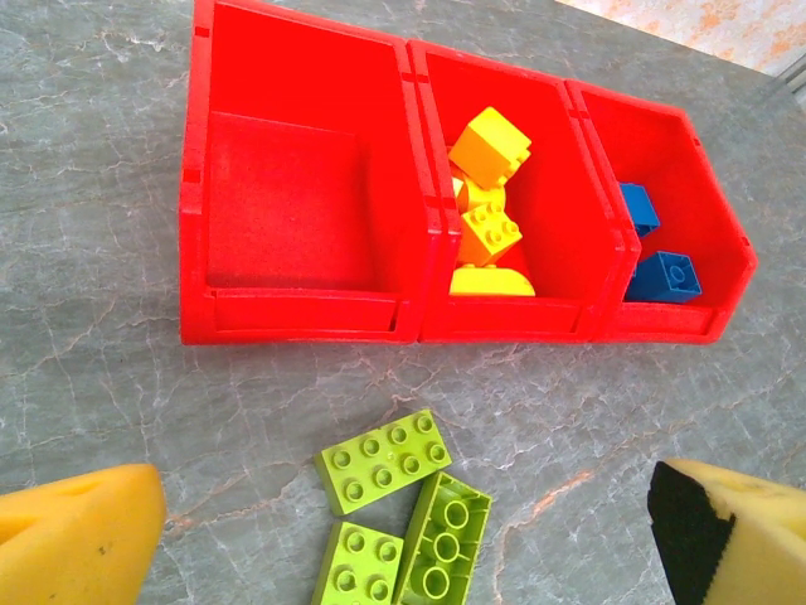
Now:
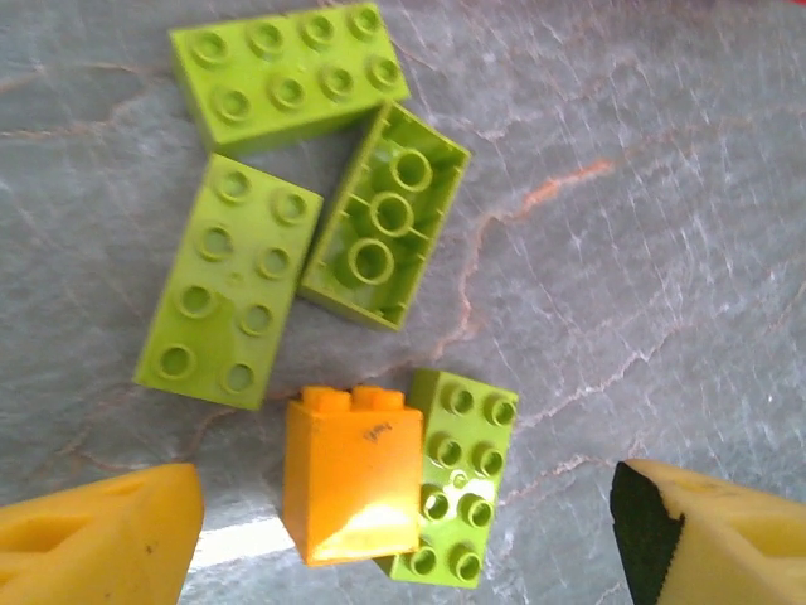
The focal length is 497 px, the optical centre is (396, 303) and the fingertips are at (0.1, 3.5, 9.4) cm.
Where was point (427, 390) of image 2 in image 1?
out of view
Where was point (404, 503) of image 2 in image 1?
out of view
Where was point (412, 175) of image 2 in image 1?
[456, 518]
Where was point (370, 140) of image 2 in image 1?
[430, 500]
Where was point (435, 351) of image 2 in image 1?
out of view
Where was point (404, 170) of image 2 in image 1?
[452, 515]
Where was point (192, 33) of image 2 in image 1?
[332, 450]
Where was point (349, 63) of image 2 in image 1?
[416, 451]
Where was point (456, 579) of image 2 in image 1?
out of view
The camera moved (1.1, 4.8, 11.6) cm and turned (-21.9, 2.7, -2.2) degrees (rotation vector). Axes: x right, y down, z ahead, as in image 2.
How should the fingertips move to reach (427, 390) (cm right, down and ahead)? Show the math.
In image 1: out of view, so can't triangulate
Estimated depth ≈ 16.0 cm
Right of the camera = (x − centre x) × depth ÷ focal length = (427 − 396) × 16.0 ÷ 497 = 1.0 cm
Down from the camera = (y − centre y) × depth ÷ focal length = (390 − 303) × 16.0 ÷ 497 = 2.8 cm
Offset = (right, down, depth) − fingertips = (1.0, 2.8, 16.0) − (0.1, 3.5, 9.4) = (0.9, -0.7, 6.6) cm
If I closed now, would that point be between the fingertips? no
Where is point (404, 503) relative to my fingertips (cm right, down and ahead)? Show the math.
In image 1: out of view, so can't triangulate
Estimated depth ≈ 13.4 cm
Right of the camera = (x − centre x) × depth ÷ focal length = (404 − 396) × 13.4 ÷ 497 = 0.2 cm
Down from the camera = (y − centre y) × depth ÷ focal length = (503 − 303) × 13.4 ÷ 497 = 5.4 cm
Offset = (right, down, depth) − fingertips = (0.2, 5.4, 13.4) − (0.1, 3.5, 9.4) = (0.1, 1.9, 4.0) cm
If I closed now, would that point be between the fingertips? no
